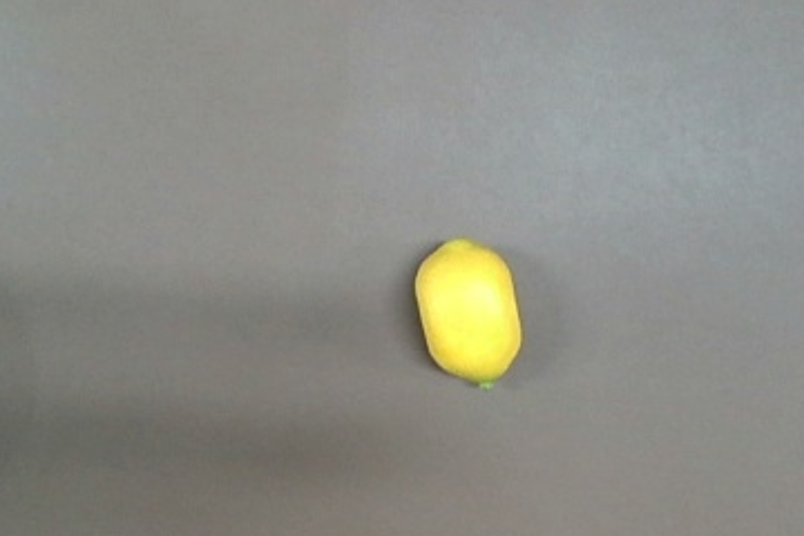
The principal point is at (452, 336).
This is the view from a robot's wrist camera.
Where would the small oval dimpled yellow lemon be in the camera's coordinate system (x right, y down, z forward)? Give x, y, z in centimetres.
(0.6, -3.2, 48.2)
